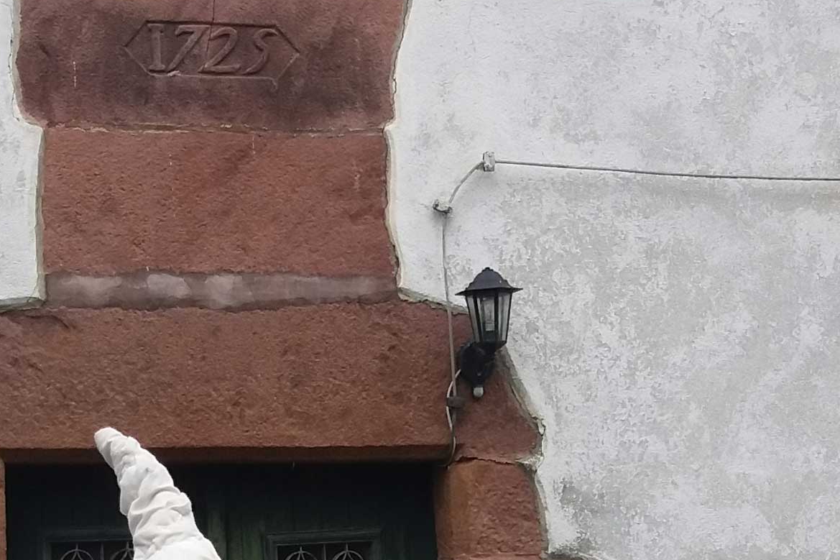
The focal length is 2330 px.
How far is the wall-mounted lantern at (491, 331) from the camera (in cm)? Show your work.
Endpoints: (500, 273), (472, 394)
Real size ≈ 34.3 cm
Size in the image = √((500 - 472)² + (394 - 273)²) = 124 px
Depth = focal length × real size / size in the image = 2330 × 34.3 / 124 = 644.5 cm
